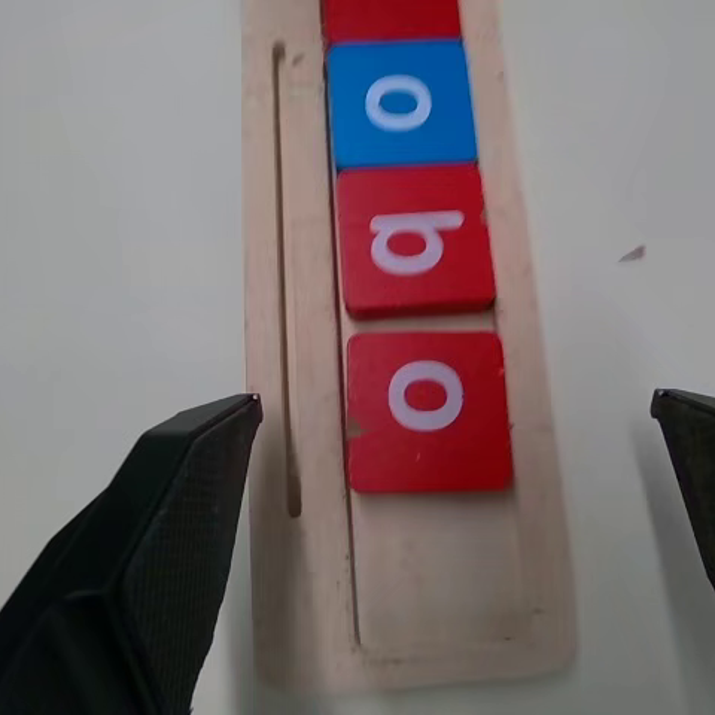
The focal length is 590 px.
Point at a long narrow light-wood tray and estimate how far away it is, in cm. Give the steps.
Position in the image: (312, 493)
Endpoints: (247, 348), (541, 339)
Size in the image = sqrt((541 - 247)^2 + (348 - 339)^2) = 294 px
Real size: about 6.4 cm
Distance from the camera = focal length * real size / size in the image = 590 * 6.4 / 294 = 12.8 cm
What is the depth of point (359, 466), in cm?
11.8
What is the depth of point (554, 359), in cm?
13.6
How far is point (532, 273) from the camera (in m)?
0.133
